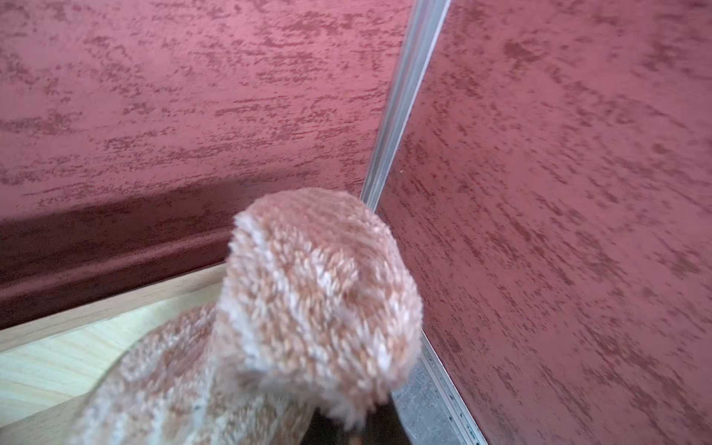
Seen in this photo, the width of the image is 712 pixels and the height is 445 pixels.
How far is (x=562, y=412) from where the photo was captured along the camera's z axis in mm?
331

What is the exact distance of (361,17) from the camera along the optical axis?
1.066 ft

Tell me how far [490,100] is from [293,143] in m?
0.293

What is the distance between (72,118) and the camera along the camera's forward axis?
264mm

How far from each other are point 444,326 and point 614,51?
17.90 inches

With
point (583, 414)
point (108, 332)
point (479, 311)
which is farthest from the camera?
point (479, 311)

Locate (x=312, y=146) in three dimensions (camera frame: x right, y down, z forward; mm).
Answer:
(-70, -119, 444)

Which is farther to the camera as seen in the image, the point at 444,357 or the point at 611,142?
the point at 444,357

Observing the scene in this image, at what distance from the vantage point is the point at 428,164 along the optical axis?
1.429 feet

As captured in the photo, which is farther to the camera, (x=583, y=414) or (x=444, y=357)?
(x=444, y=357)

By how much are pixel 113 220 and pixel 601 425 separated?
27.24 inches

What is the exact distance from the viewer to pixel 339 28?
1.059 ft

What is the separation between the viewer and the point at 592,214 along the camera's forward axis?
0.253 meters

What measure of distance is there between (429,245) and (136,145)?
0.476 m

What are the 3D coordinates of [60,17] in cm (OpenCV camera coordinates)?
(-24.9, -16.0, 21.2)

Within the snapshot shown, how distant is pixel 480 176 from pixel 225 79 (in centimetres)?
35.5

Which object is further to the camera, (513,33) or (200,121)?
(200,121)

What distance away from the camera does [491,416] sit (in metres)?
0.453

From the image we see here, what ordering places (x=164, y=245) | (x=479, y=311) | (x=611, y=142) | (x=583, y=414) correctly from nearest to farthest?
(x=611, y=142), (x=583, y=414), (x=479, y=311), (x=164, y=245)

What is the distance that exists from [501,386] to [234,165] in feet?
1.810

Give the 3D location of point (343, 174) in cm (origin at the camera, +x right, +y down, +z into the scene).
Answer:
(-1.8, -8.7, 53.7)

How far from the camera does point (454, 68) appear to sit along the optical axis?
34.6 cm

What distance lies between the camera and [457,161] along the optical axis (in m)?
0.382
